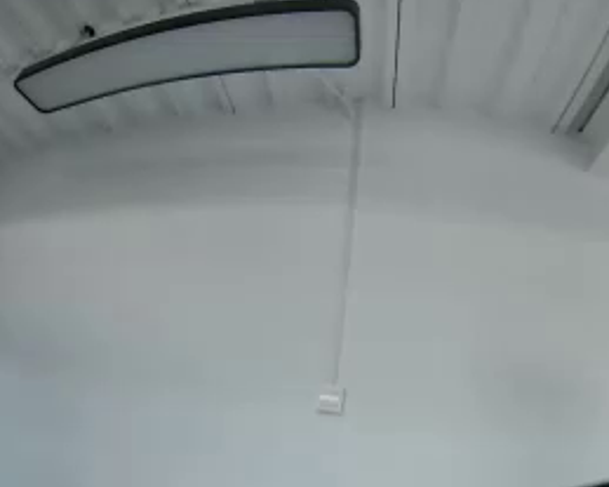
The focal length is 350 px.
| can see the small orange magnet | NO |
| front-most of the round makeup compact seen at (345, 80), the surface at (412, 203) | can't see any round makeup compact |
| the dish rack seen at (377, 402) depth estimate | no dish rack visible |
| depth at the white wall seen at (273, 365) | 4 ft |
| closest to lens, the surface at (217, 292) or the surface at (224, 436) | the surface at (224, 436) |
